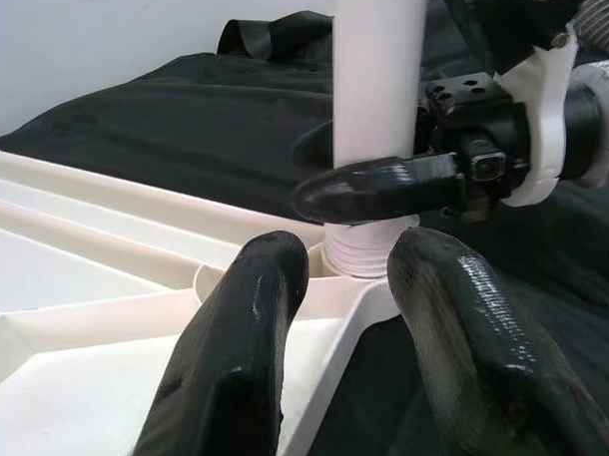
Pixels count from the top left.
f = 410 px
Q: Would the spot at pixel column 544, row 140 be more than 300 mm from the camera in this shot?
A: No
Q: Would the spot at pixel column 437, row 283 be more than 43 mm from the camera in this shot?
A: Yes
Q: Would the spot at pixel column 293, row 101 be more than 200 mm from the camera in this shot?
A: Yes
Q: Would the spot at pixel column 420, row 42 be more than 80 mm from the camera in this shot?
A: Yes
Q: Would the spot at pixel column 219, row 244 be more than 400 mm from the camera in this shot?
A: No
Q: Would the spot at pixel column 300, row 111 be more than 200 mm from the camera in this shot?
A: Yes
Q: what is distance between the spot at pixel column 59, row 105 and the spot at pixel column 293, row 101
Roughly is fine.
A: About 279 mm
Q: camera to the spot at pixel column 59, row 105 distance pls
Roughly is fine.
A: About 477 mm
